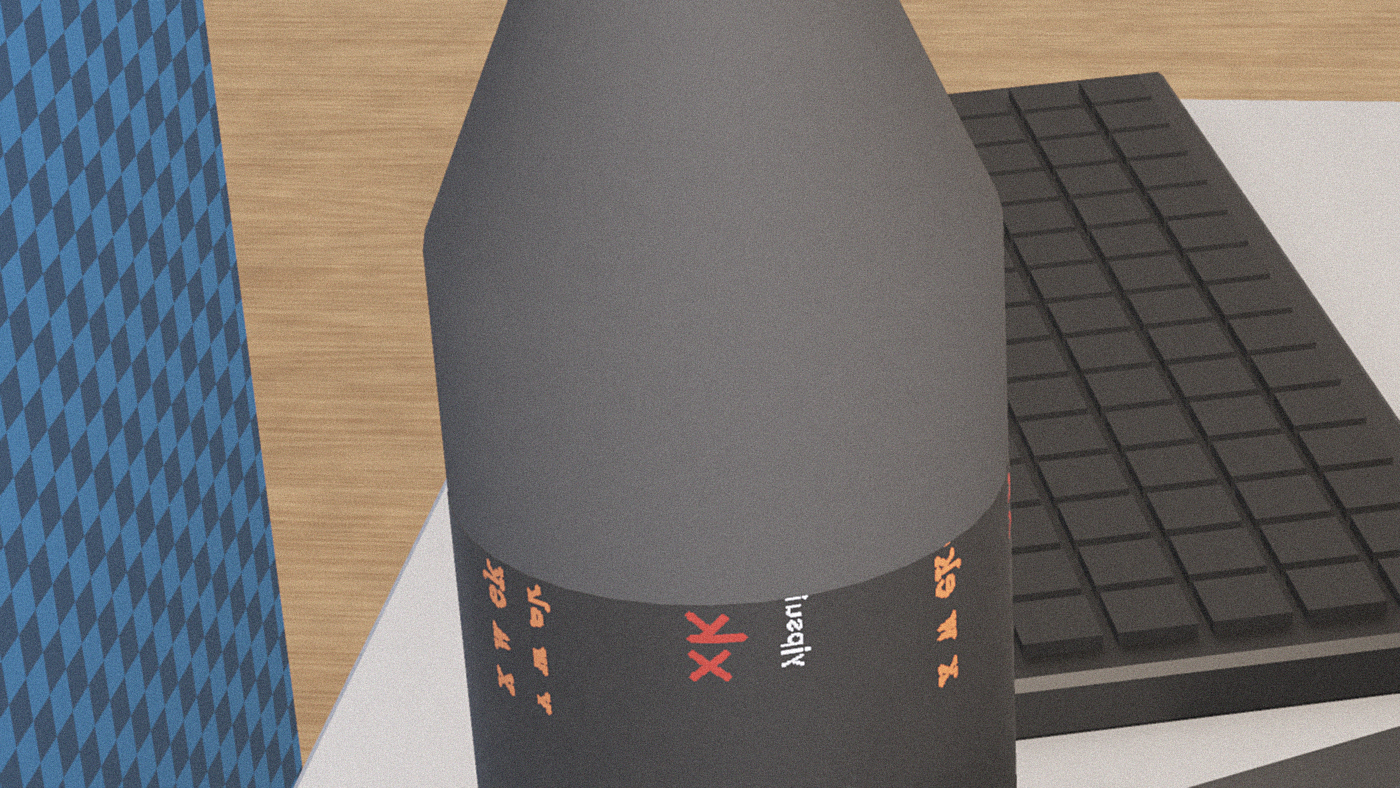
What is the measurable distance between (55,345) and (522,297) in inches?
19.68

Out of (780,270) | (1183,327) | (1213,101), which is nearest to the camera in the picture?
(780,270)

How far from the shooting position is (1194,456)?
0.758 metres

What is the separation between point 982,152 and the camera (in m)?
0.912

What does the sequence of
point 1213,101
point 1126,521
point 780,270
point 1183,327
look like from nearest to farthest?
point 780,270 → point 1126,521 → point 1183,327 → point 1213,101

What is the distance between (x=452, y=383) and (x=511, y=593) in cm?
2.9

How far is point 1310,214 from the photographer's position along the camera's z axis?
906mm

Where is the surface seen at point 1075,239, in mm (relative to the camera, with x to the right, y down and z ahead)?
(91, -37, 861)

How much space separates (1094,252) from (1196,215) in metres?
0.029

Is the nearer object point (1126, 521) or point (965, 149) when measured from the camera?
point (965, 149)

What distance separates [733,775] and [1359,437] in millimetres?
333

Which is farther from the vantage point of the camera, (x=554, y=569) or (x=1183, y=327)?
(x=1183, y=327)

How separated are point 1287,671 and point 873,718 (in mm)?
249

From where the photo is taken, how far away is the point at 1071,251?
2.804 ft

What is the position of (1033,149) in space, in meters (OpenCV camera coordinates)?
(0.086, -0.063, 0.919)

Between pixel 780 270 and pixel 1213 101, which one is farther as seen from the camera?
pixel 1213 101

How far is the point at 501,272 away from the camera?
1.456 ft

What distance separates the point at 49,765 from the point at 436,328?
49.2 centimetres

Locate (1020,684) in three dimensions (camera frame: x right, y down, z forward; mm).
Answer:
(62, 56, 688)

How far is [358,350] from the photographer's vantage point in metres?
2.729

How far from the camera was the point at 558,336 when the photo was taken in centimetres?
43.8

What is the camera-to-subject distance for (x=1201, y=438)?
772mm

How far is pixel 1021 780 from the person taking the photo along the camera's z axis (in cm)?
68.2
